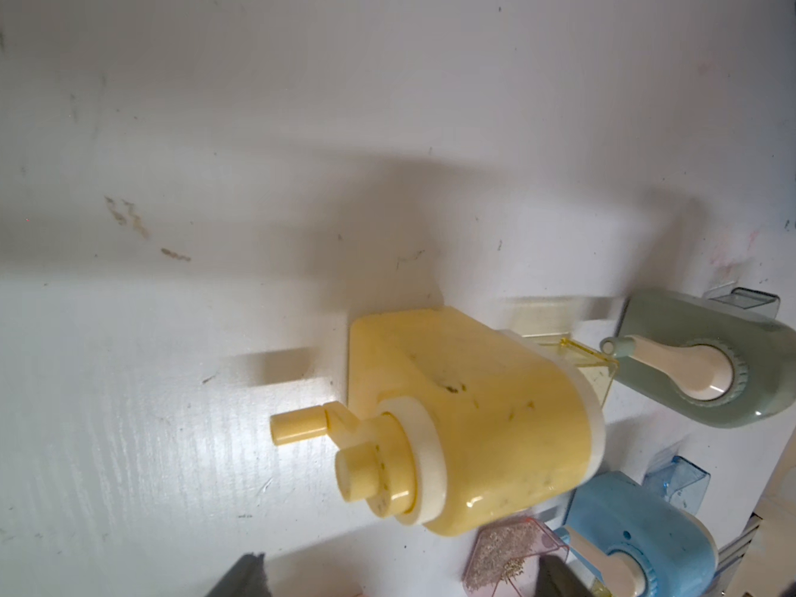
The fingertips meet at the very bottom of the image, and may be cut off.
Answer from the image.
[request] how far to strafe and how far to raise or lower to aim at the yellow pencil sharpener at pixel <475, 421>
Answer in a sentence.
[reply] Move the gripper 0.8 inches to the right and 0.9 inches up.
[request] Approach-axis distance from fingertips to the yellow pencil sharpener at pixel <475, 421>, please. Tell me briefly.
[reply] Roughly 1.1 inches ahead of the tips.
